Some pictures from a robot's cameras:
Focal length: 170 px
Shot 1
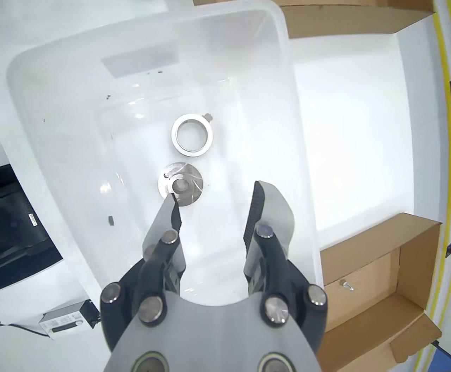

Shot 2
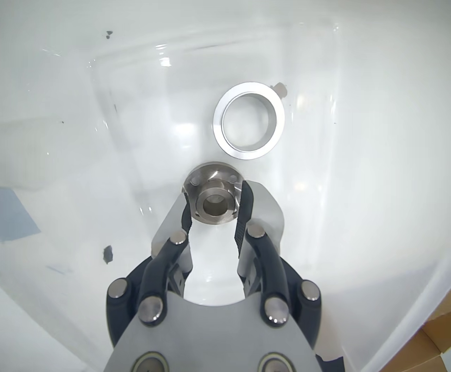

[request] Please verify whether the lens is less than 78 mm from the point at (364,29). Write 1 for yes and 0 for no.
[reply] 0
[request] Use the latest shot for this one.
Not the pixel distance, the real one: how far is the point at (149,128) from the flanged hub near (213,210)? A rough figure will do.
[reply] 84 mm
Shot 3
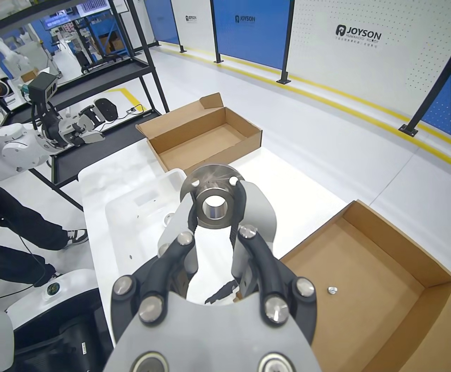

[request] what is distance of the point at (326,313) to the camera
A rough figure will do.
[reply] 286 mm
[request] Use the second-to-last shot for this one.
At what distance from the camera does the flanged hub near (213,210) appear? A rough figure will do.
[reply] 139 mm
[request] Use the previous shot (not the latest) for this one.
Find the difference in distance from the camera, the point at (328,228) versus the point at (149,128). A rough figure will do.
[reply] 53 mm
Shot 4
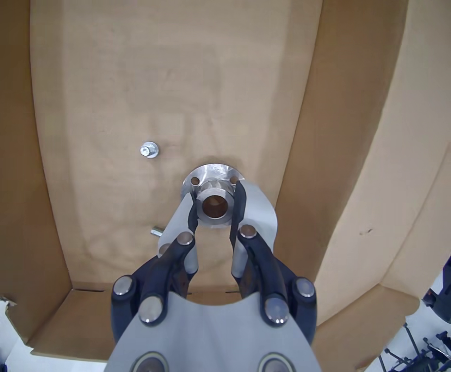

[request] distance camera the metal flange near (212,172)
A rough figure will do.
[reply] 138 mm
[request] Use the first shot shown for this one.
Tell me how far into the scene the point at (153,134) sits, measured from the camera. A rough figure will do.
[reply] 213 mm
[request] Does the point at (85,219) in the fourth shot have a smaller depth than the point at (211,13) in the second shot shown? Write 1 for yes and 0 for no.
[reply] 0
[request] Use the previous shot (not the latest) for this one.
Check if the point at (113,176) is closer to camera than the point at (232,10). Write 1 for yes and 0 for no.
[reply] 1
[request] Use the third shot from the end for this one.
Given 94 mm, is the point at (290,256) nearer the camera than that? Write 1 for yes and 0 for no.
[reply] 0
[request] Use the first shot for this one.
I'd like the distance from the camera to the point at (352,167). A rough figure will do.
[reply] 282 mm
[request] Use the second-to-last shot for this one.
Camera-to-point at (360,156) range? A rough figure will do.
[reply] 1284 mm
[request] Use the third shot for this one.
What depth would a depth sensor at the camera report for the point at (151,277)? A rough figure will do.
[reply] 70 mm
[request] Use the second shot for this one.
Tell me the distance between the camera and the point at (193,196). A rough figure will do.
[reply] 136 mm
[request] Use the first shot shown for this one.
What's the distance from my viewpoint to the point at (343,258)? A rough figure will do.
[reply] 258 mm
